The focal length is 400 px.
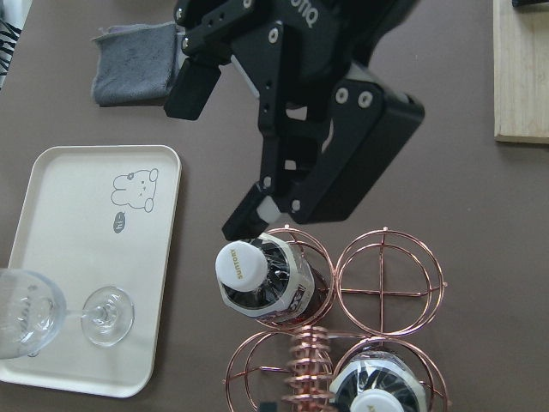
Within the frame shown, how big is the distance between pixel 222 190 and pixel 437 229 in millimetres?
257

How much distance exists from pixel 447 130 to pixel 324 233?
0.189 m

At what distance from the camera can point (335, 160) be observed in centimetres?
14.4

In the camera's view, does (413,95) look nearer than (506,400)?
No

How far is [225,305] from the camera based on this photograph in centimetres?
46.2

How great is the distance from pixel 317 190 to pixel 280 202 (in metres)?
0.023

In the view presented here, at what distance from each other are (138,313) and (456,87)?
46.9 centimetres

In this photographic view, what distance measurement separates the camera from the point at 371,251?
44.8 centimetres

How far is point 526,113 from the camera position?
44.3 centimetres

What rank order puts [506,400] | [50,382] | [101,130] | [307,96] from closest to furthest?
1. [307,96]
2. [506,400]
3. [50,382]
4. [101,130]

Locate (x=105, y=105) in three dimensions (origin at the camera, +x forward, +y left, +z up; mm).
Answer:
(573, 243, 148)

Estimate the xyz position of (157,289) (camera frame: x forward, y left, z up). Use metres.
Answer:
(0.482, 0.142, -0.098)

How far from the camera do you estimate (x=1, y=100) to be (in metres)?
0.615

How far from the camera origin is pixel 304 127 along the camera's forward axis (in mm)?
173

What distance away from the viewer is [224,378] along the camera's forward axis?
1.445 feet

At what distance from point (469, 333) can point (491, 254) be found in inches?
3.39

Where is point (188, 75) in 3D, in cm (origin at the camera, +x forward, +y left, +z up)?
(21.9, 4.8, 7.3)

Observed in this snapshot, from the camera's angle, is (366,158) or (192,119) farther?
(192,119)

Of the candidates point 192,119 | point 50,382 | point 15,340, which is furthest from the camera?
point 50,382

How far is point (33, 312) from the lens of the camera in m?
0.334

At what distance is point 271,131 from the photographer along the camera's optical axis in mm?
167

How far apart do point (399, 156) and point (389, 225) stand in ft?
0.275

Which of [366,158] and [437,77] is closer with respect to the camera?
[366,158]
